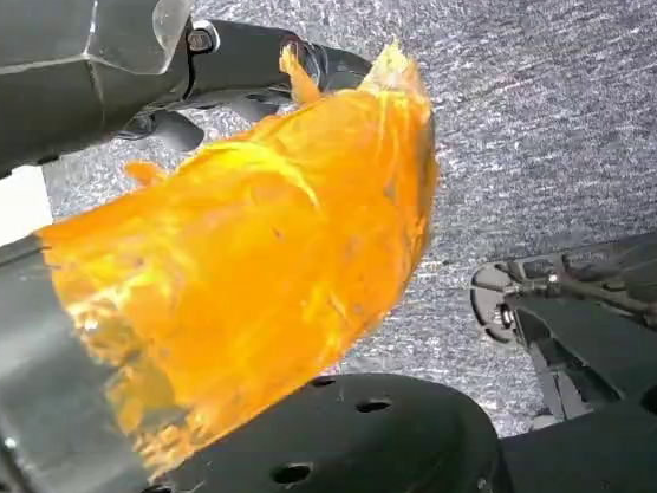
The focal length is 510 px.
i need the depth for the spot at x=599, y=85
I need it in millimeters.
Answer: 508 mm.
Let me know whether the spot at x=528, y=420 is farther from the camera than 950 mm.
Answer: Nope.
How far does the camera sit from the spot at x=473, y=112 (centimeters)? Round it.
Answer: 58 cm.
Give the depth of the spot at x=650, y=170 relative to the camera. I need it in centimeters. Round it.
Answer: 50 cm.
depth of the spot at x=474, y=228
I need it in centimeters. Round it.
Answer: 60 cm.
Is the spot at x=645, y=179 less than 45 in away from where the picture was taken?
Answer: Yep.
